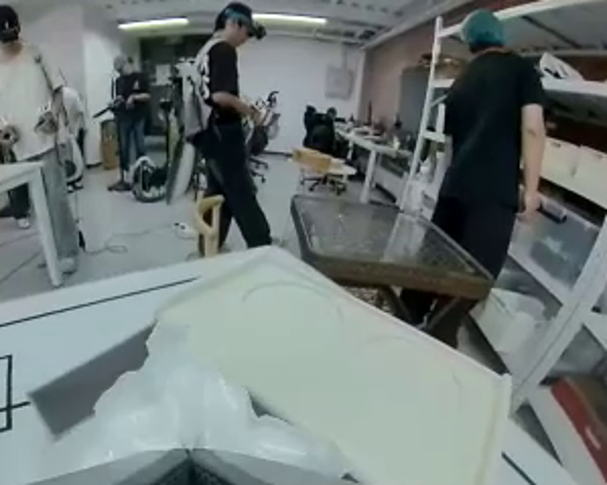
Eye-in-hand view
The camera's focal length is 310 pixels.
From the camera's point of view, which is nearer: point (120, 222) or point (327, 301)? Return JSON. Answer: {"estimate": "point (327, 301)"}
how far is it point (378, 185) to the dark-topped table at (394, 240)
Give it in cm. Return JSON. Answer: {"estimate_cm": 439.4}
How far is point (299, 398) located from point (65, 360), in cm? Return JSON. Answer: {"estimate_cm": 22.5}
